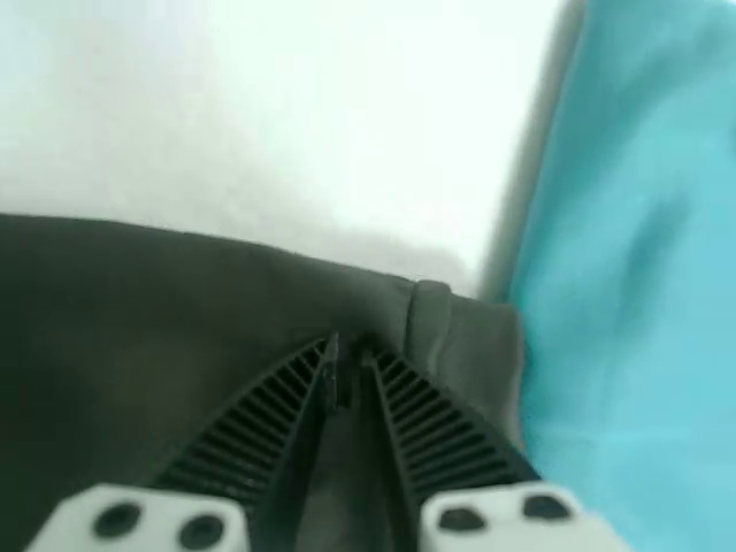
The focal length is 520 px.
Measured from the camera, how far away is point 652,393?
0.125m

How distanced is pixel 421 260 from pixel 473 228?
1.7 cm

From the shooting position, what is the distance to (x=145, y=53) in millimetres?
134

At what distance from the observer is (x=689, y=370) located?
0.414 feet

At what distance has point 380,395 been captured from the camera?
0.107 metres

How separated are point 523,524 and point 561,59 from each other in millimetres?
114

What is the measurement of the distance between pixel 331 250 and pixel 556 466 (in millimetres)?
79

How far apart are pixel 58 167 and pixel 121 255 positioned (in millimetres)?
34

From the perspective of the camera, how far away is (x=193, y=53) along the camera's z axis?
0.134m

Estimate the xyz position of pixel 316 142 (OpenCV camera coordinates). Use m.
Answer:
(-0.017, -0.036, 0.138)

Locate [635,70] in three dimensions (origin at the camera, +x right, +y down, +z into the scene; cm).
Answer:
(5.9, -4.8, 12.0)

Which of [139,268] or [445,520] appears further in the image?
[139,268]

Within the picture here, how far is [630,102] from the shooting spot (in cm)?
12.1

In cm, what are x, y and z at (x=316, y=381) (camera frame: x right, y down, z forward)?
(-1.4, 2.3, 11.3)

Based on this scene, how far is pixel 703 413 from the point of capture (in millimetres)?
130

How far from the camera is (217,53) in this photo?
5.28 inches

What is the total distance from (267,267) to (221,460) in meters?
0.053

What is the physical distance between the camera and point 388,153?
0.456 ft

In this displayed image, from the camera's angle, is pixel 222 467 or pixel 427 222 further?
pixel 427 222

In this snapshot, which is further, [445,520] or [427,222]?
[427,222]
